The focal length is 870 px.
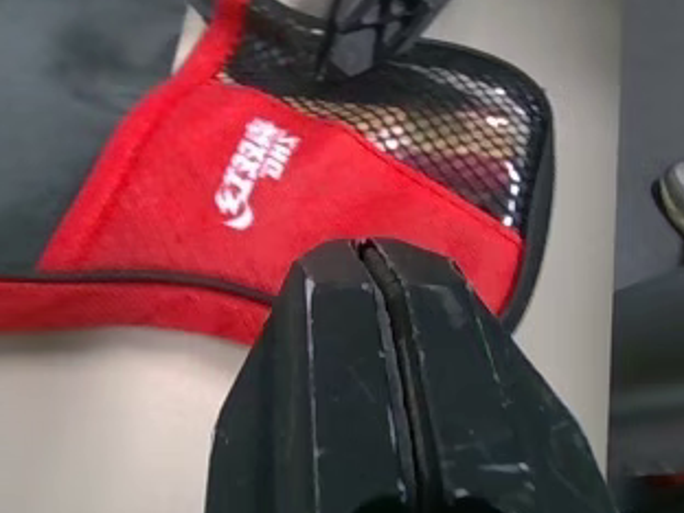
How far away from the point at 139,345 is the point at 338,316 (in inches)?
6.76

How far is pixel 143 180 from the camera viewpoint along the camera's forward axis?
234 mm

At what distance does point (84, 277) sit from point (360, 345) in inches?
6.26

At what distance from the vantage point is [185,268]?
0.736 ft

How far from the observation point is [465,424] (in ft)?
0.213

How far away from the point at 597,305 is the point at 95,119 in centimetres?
16.0

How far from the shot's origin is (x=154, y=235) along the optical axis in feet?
0.745

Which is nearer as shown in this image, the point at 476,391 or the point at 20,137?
the point at 476,391

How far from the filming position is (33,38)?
0.854 feet

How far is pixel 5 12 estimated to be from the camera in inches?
10.28

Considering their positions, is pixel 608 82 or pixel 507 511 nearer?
pixel 507 511

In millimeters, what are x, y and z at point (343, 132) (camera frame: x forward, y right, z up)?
(251, 0, 36)

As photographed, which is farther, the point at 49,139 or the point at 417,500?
the point at 49,139

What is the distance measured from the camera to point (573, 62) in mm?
315

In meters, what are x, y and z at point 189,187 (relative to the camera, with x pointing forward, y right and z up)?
(0.235, -0.042, 0.019)

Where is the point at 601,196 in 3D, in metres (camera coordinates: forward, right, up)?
(0.285, 0.084, 0.020)

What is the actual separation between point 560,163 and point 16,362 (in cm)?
18.0

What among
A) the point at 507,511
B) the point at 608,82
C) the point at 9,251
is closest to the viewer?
the point at 507,511

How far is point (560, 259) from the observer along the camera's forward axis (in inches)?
10.66

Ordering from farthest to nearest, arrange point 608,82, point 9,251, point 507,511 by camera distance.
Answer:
point 608,82
point 9,251
point 507,511

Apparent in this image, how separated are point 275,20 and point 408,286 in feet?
0.698

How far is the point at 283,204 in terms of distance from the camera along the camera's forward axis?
0.237m
